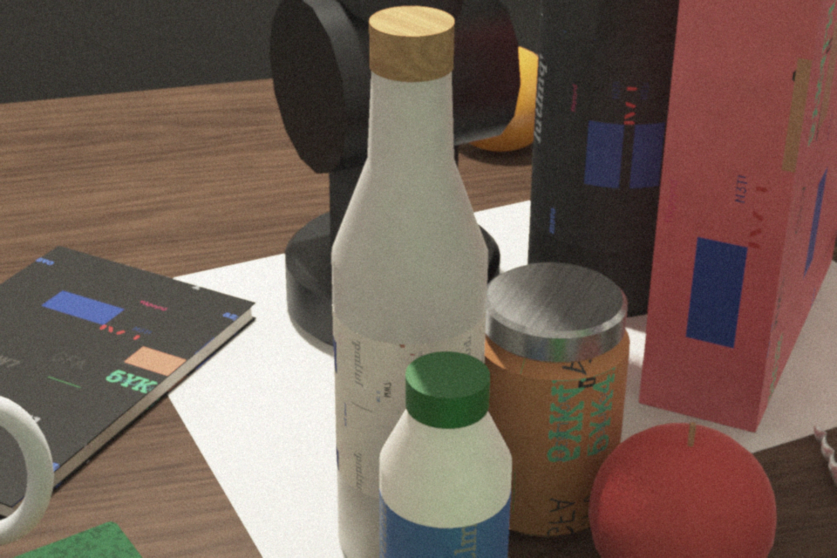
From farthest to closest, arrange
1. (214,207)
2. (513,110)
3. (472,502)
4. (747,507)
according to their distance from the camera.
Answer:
(214,207) → (513,110) → (747,507) → (472,502)

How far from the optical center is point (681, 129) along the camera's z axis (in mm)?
647

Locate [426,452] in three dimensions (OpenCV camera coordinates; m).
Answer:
(0.003, 0.061, 0.523)

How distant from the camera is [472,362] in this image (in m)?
0.53

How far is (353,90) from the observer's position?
0.68 meters

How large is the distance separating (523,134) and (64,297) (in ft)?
1.04

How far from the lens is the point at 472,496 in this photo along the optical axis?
0.53 m

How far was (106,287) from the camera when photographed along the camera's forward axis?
79.5cm

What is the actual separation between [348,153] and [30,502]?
22.1 centimetres

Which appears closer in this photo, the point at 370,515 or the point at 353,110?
the point at 370,515

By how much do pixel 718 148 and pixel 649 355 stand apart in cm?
11.4

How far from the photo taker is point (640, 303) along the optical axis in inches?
31.15

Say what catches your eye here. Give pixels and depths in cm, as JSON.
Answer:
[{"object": "bottle", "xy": [400, 257], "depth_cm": 54.1}]

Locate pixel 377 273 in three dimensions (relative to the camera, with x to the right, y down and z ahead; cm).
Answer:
(-1.5, -0.2, 54.5)

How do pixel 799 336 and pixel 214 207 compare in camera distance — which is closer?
pixel 799 336

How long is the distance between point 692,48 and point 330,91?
17.0 centimetres

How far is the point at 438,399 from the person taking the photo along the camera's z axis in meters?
0.51

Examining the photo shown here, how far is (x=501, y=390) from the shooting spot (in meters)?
0.60
